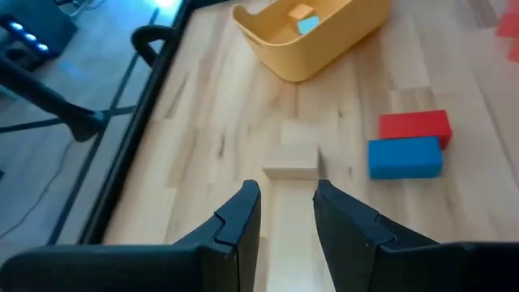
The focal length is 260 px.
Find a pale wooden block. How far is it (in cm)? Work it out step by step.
Position in the image: (289, 162)
Endpoints: (292, 145), (292, 179)
Apparent span = 179 - 145 = 34 px
Real span ≈ 3.7 cm
Distance from the camera = focal length × real span / apparent span = 260 × 3.7 / 34 = 28.3 cm
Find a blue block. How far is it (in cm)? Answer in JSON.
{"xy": [405, 156], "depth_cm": 24.0}
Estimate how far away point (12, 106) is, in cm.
257.8
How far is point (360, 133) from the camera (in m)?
0.297
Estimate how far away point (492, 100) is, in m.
0.268
